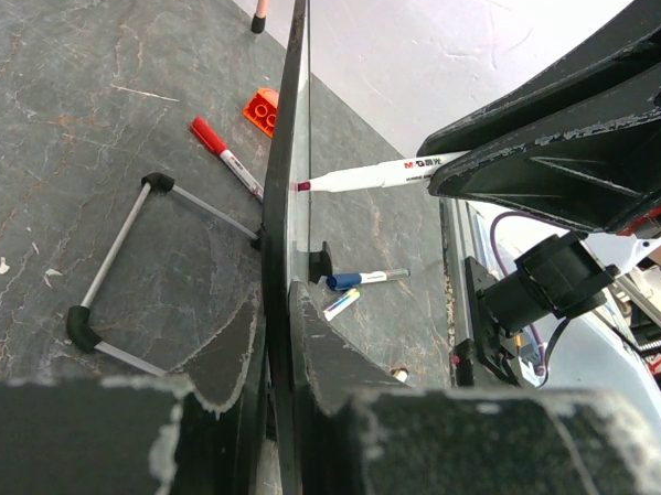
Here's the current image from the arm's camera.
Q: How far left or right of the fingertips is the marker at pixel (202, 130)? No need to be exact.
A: 7 cm left
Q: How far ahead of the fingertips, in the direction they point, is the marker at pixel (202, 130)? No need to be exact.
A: about 27 cm
